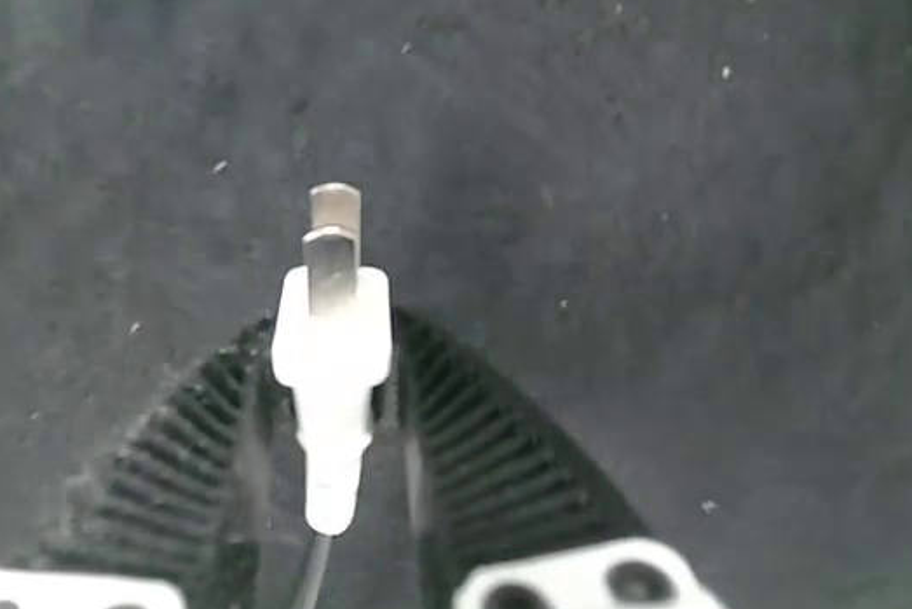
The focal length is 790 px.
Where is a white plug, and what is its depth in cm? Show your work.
Location: (333, 337)
Opposite edges: (272, 359), (391, 359)
Size in the image = 391 − 272 = 119 px
Actual size ≈ 1.7 cm
Distance from the camera = focal length × actual size ÷ size in the image = 790 × 1.7 ÷ 119 = 11.3 cm
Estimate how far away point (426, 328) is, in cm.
12.6
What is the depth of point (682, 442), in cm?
16.0
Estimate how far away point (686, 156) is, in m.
0.135
